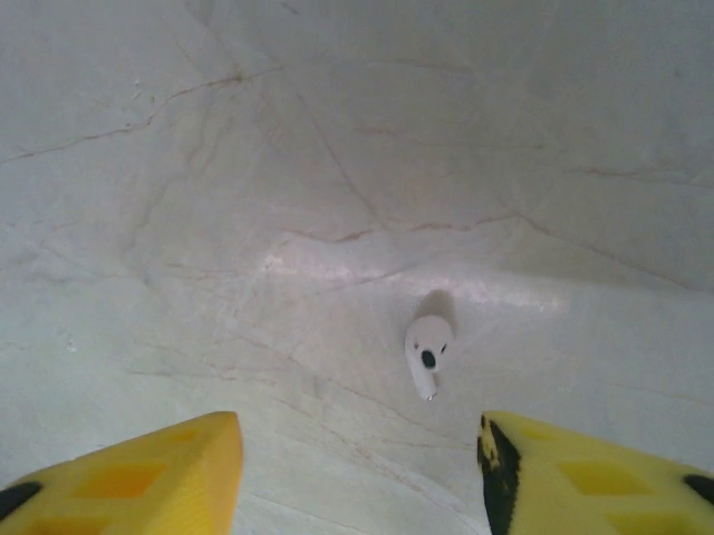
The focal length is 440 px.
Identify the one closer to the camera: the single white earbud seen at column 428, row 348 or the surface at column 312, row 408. single white earbud seen at column 428, row 348
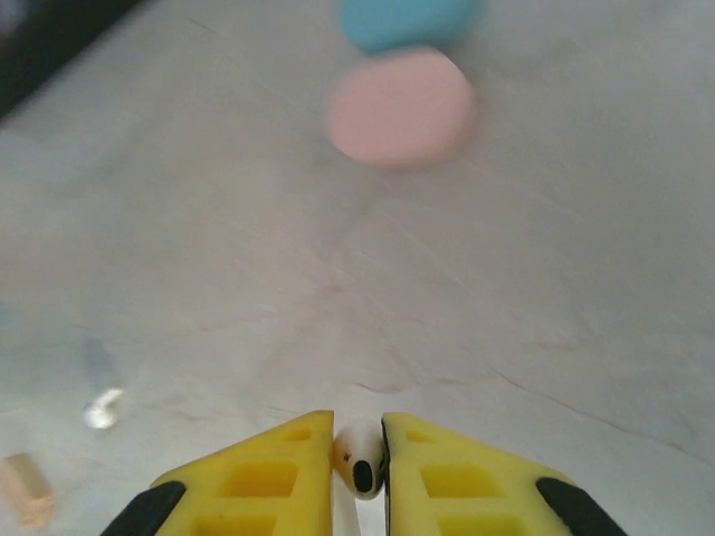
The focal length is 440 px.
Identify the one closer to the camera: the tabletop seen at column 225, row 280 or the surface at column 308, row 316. surface at column 308, row 316
